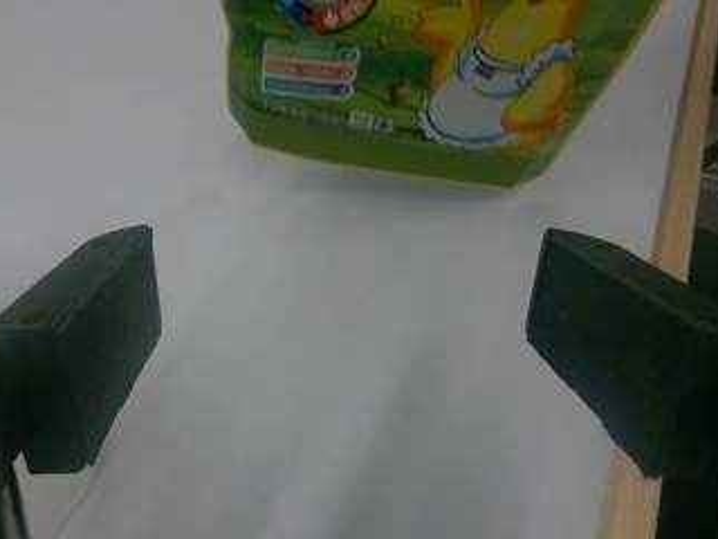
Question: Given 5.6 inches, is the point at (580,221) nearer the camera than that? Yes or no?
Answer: no

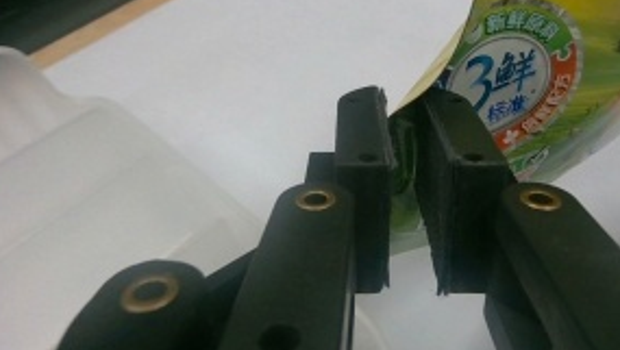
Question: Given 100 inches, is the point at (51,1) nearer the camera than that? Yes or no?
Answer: yes

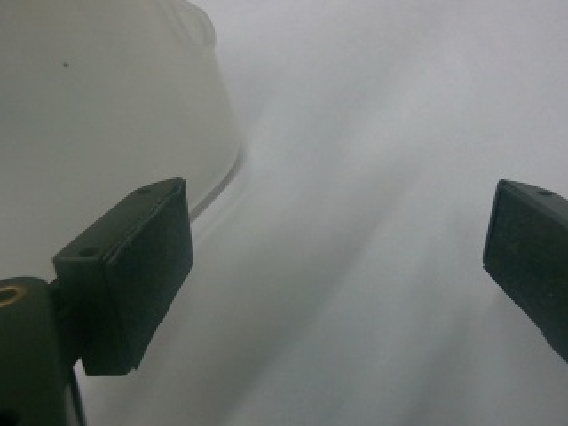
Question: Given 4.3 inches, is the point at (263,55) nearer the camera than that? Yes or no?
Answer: no

